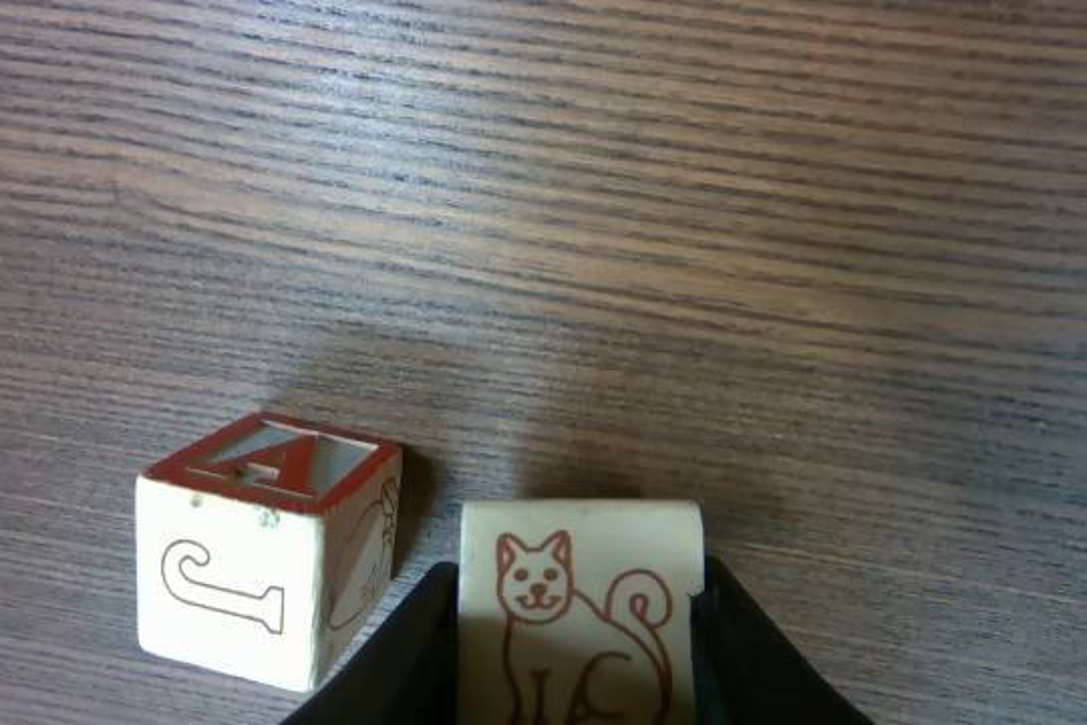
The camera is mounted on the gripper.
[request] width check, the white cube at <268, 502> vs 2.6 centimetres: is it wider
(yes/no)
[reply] Yes
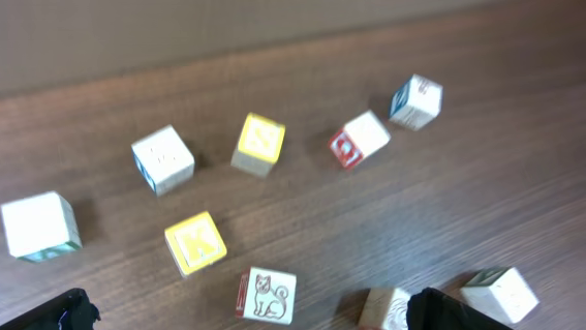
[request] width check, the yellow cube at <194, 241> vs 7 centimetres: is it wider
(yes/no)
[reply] No
